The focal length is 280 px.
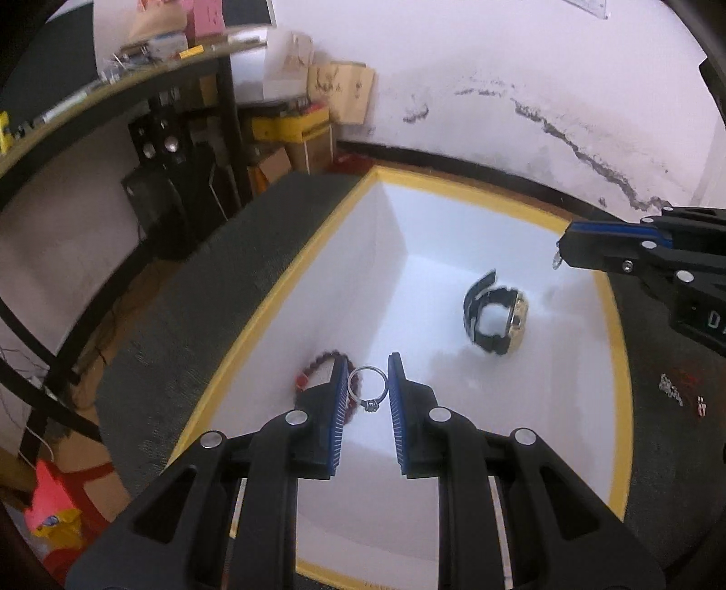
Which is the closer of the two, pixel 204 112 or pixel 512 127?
pixel 204 112

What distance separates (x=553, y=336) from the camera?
0.26 meters

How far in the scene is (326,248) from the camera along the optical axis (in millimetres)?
209

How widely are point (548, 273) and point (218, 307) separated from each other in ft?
1.24

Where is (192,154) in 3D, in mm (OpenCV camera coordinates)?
(-556, -447, 691)

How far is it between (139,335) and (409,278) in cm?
33.3

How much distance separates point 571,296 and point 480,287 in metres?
0.10

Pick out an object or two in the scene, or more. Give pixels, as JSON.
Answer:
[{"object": "red bead bracelet", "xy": [317, 363]}, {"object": "silver chain", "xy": [670, 390]}, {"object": "stone", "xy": [370, 405]}]

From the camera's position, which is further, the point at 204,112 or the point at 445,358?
the point at 204,112

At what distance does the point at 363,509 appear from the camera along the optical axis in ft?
0.53

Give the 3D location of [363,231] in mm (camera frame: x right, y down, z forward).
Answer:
(-1, -64, 282)

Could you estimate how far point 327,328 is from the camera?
0.26 meters

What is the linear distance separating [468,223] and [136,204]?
1109 mm

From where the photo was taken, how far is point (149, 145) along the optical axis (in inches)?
23.83

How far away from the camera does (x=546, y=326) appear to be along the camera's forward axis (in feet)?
0.88

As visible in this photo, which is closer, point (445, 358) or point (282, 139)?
point (445, 358)

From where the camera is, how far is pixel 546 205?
130.0cm

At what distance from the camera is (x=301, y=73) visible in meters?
1.01
